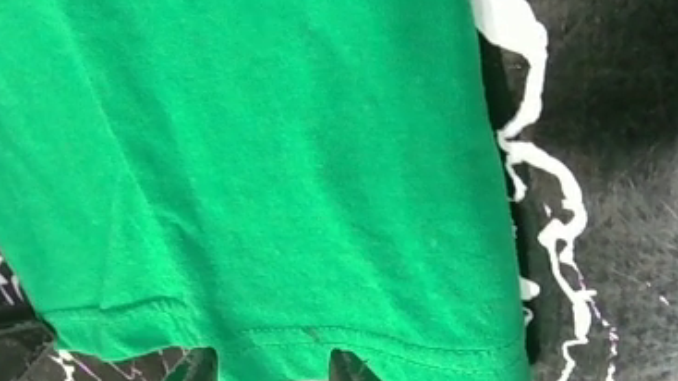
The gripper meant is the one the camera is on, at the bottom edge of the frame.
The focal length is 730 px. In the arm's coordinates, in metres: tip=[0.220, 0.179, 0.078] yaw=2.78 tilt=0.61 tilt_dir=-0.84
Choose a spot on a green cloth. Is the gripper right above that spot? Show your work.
Green cloth: at (180, 43)
Spot straight below the gripper: (392, 229)
Error right in the image ≈ -0.067 m
Error up in the image ≈ 0.039 m
Image right, in the arm's axes = (cos(yaw), sin(yaw)) = (cos(2.78), sin(2.78)) = (-0.935, 0.354)
Image up, in the arm's axes = (-sin(yaw), cos(yaw)) = (-0.354, -0.935)
Move = error right × image right + error up × image up = -0.067 × (-0.935, 0.354) + 0.039 × (-0.354, -0.935) = (0.049, -0.060) m
Goal = tip + move = (0.220, 0.179) + (0.049, -0.060) = (0.269, 0.119) m
Distance to move = √(0.049² + (-0.060)²) = 0.077 m
Lined up (within 0.02 m)? 0.077 ≥ 0.02, so no
